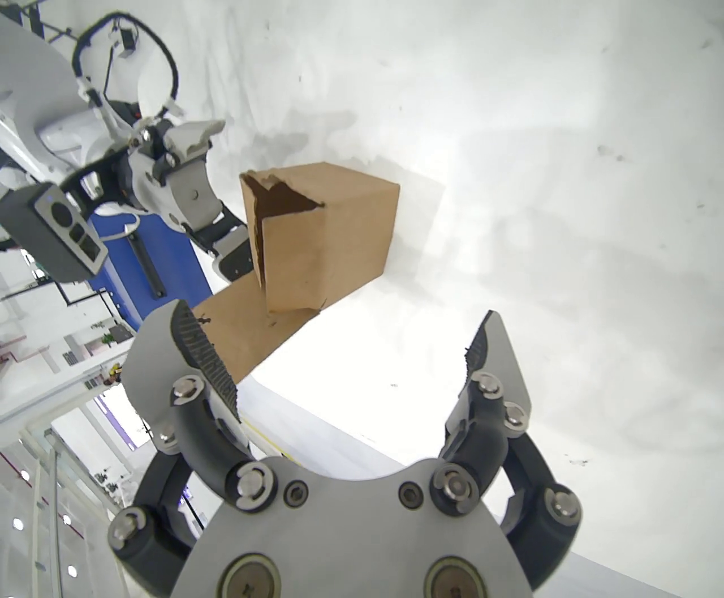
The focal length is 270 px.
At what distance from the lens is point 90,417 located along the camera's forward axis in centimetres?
577.3

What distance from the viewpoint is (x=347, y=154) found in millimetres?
219

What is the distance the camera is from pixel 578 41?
110 millimetres

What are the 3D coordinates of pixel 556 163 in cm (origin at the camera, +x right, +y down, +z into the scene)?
(10.9, -7.6, 13.8)

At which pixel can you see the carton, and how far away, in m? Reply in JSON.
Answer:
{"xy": [328, 237], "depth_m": 0.172}

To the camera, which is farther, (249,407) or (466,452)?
(249,407)

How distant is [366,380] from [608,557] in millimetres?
287

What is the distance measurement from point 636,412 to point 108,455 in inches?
360.38

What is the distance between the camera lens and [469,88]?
148 mm

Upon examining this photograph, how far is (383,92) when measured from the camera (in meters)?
0.18

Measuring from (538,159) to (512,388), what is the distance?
133mm

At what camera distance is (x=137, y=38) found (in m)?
1.56

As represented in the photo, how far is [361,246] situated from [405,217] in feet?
0.14

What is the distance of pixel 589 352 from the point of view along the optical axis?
0.545 ft

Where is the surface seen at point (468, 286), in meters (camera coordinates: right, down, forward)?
(0.087, -0.015, 0.202)

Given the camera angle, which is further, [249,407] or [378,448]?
[249,407]

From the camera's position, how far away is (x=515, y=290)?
0.18m

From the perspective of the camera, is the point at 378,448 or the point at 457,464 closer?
the point at 457,464
